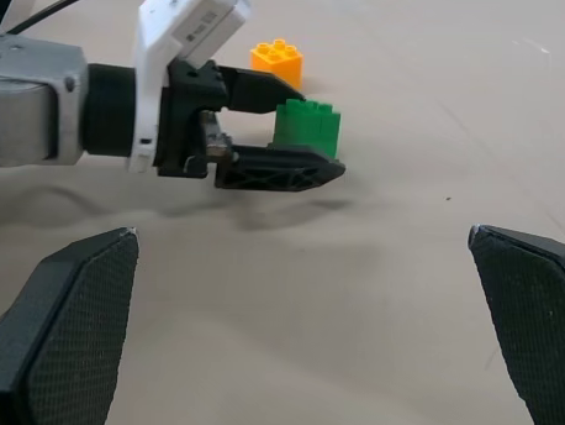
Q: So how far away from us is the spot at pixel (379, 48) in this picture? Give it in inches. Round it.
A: ~19 inches.
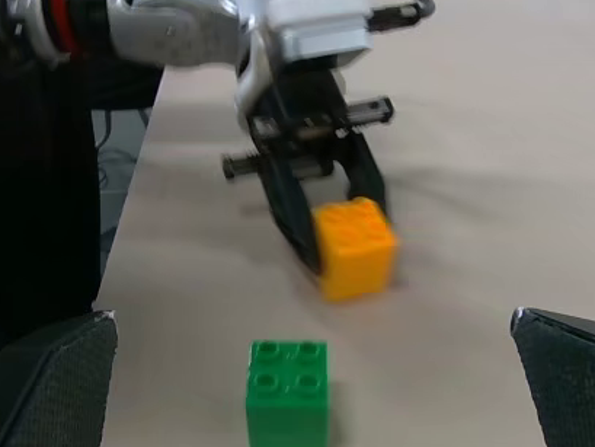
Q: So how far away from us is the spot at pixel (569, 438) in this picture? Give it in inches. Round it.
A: ~3 inches.
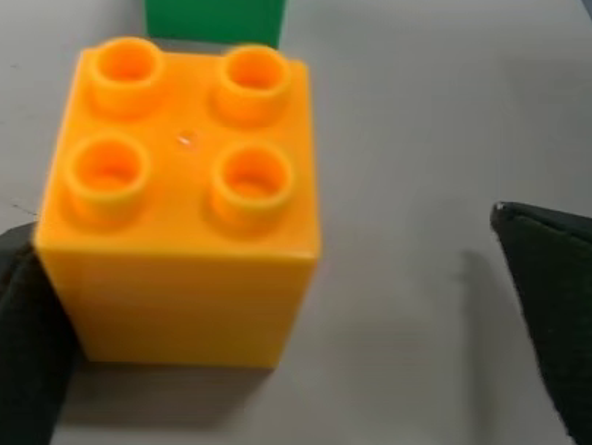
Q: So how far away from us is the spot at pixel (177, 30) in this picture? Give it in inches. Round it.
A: ~5 inches.
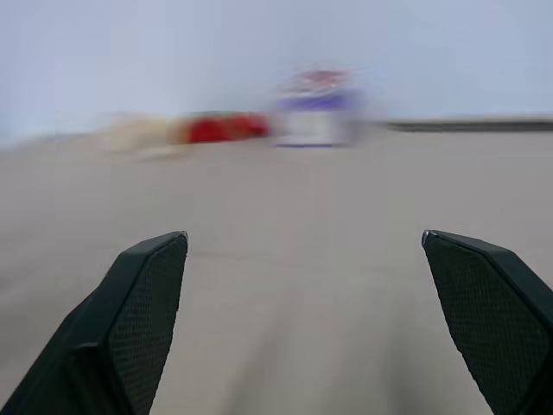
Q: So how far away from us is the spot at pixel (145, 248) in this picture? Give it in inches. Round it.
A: ~3 inches.
